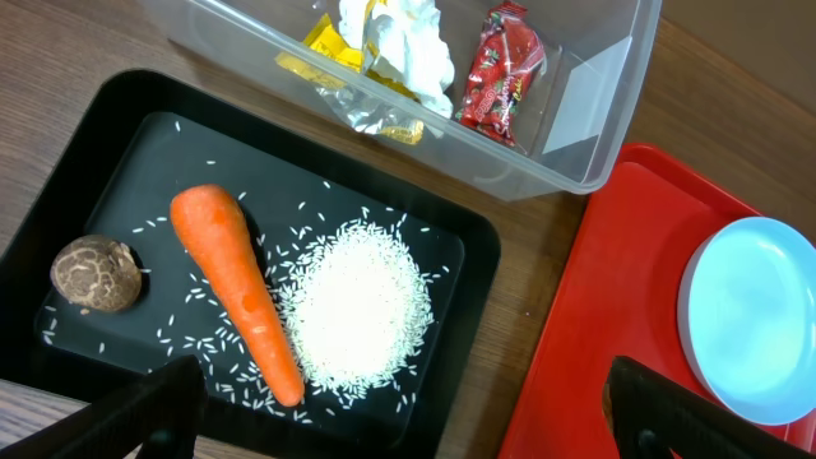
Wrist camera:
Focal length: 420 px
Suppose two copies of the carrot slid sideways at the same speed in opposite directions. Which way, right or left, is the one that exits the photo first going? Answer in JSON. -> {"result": "left"}
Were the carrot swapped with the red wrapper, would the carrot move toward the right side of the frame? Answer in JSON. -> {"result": "yes"}
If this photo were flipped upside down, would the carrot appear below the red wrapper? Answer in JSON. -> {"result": "no"}
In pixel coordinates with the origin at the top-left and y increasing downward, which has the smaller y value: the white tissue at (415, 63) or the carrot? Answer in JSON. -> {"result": "the white tissue"}
